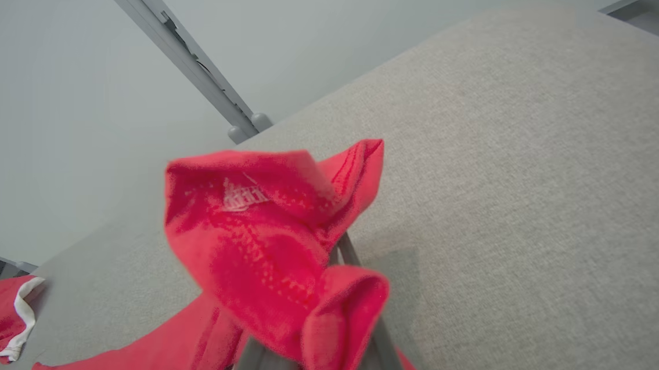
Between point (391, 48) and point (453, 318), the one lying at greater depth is point (391, 48).
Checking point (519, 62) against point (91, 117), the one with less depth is point (519, 62).
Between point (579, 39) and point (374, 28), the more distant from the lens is point (374, 28).
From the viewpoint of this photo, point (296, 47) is 608 millimetres away.
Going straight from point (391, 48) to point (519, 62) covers 419 millimetres.
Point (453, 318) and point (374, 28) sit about 596 millimetres from each other.
